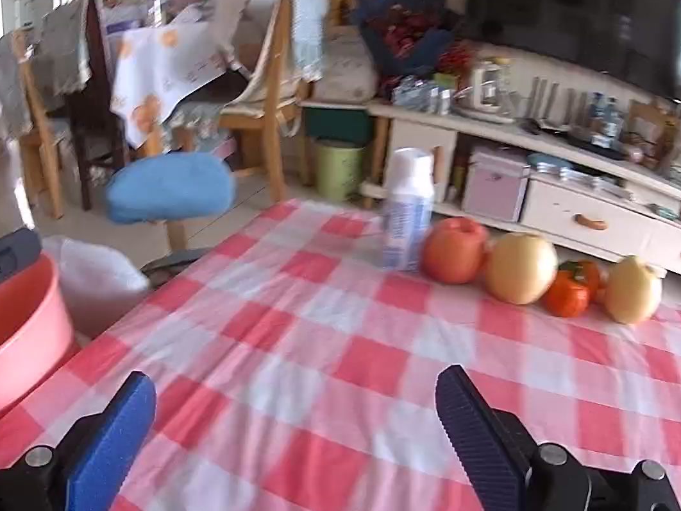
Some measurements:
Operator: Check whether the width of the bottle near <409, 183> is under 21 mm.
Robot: No
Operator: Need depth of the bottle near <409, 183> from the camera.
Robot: 0.389 m
